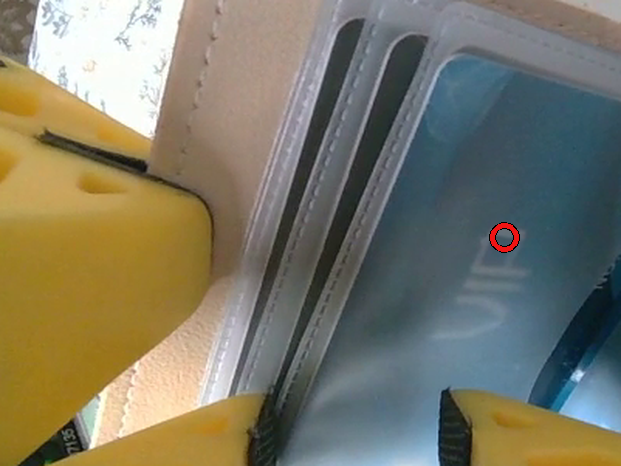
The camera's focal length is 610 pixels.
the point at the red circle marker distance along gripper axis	0.3 inches.
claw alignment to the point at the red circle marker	0.8 inches to the right, then 1.1 inches up.
